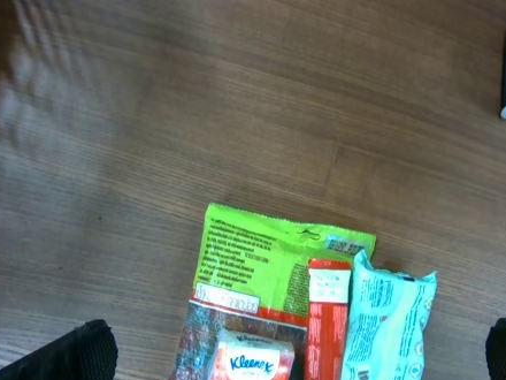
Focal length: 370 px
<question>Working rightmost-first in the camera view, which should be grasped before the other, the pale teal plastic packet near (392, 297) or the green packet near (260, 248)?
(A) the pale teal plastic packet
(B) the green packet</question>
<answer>A</answer>
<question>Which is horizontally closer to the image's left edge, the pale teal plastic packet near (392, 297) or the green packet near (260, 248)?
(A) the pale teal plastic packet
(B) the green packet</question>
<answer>B</answer>
